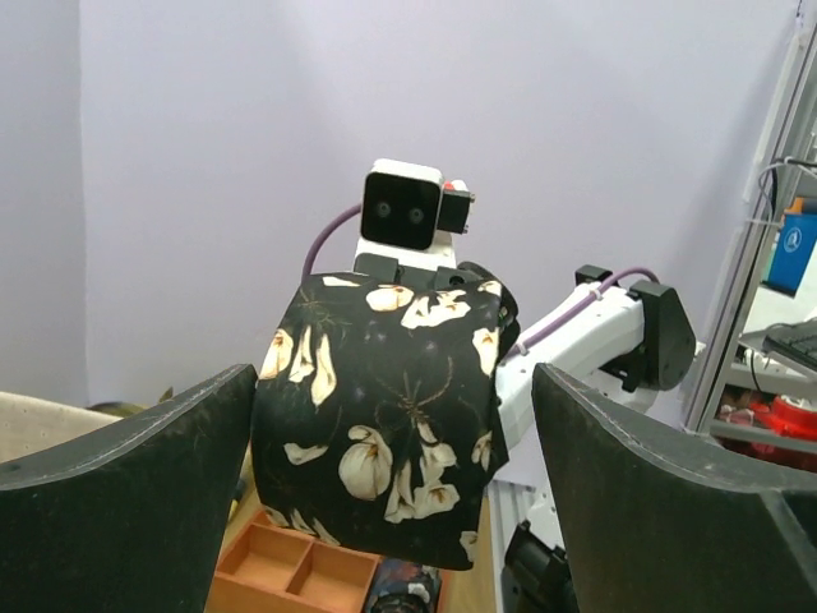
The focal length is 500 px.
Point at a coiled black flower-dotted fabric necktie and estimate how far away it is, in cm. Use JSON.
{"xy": [378, 441], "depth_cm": 13.3}
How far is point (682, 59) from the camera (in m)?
0.673
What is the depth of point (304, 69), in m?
0.728
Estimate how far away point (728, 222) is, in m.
0.722
